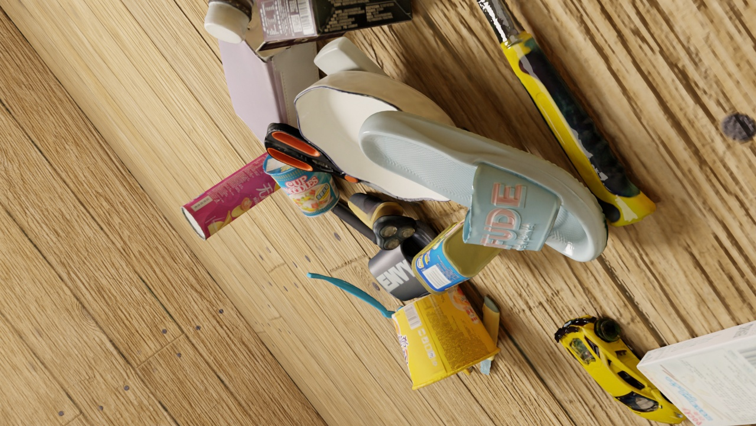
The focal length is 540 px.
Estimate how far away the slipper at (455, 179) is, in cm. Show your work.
Edges: (362, 151), (607, 234)
Physical size across the view ≈ 23.5 cm
Size in the image = √((607 − 362)² + (234 − 151)²) = 259 px
Depth = focal length × physical size ÷ size in the image = 540 × 23.5 ÷ 259 = 49.0 cm
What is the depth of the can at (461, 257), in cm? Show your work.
Edges: (431, 293), (485, 245)
Physical size across the view ≈ 8.3 cm
Size in the image = √((485 − 431)² + (293 − 245)²) = 72 px
Depth = focal length × physical size ÷ size in the image = 540 × 8.3 ÷ 72 = 62.2 cm
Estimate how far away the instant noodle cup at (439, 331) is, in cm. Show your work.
Edges: (404, 358), (485, 327)
Physical size across the view ≈ 12.5 cm
Size in the image = √((485 − 404)² + (358 − 327)²) = 87 px
Depth = focal length × physical size ÷ size in the image = 540 × 12.5 ÷ 87 = 77.6 cm
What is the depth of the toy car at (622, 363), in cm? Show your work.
Edges: (575, 318), (679, 424)
Physical size across the view ≈ 16.2 cm
Size in the image = √((679 − 575)² + (424 − 318)²) = 148 px
Depth = focal length × physical size ÷ size in the image = 540 × 16.2 ÷ 148 = 59.1 cm
